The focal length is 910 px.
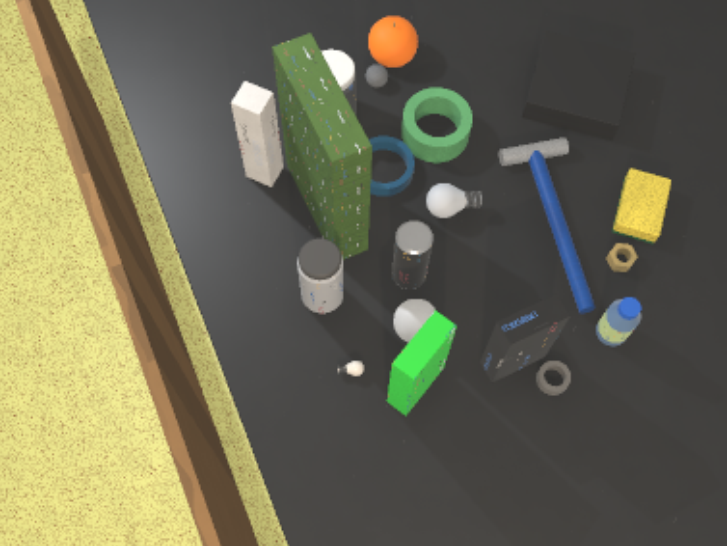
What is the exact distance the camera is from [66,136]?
4.321ft

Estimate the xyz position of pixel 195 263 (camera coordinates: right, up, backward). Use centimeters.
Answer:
(-25.8, 1.5, -140.4)

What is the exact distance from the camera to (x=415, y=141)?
1.450 m

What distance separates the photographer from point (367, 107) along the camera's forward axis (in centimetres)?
152.3

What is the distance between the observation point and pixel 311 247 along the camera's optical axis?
1.265m

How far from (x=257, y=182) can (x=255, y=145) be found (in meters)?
0.113

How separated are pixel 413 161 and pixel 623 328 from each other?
424mm

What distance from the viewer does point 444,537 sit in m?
1.241

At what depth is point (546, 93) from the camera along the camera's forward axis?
1484 millimetres

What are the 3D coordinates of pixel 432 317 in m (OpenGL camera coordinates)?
(0.091, -0.058, -1.180)

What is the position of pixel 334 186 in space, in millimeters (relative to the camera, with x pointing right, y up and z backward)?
(-37, 113, -1189)

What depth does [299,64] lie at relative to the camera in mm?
1188

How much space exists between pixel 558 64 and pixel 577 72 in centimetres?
3.4

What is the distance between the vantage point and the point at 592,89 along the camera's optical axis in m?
1.489

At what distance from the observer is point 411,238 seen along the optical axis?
1277 millimetres
